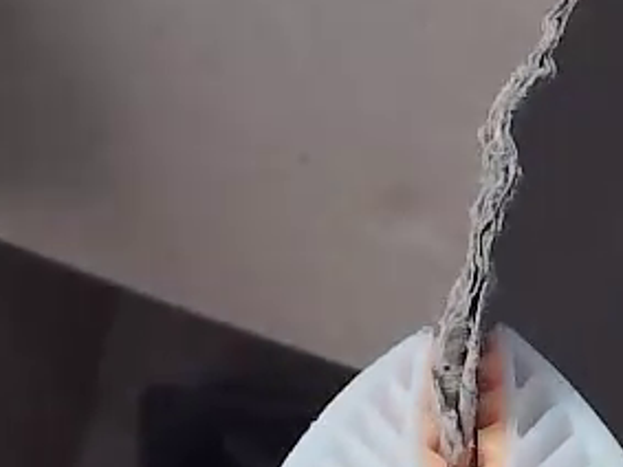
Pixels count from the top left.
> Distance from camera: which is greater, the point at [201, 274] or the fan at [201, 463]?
The fan at [201, 463].
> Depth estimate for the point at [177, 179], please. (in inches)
The camera is 8.7 inches from the point at [177, 179].
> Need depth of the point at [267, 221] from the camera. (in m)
Around 0.216 meters.
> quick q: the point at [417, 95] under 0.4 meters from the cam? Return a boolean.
True
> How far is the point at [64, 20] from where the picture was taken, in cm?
Somewhere near 21.8 centimeters.
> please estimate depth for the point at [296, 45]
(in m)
Depth: 0.199 meters.
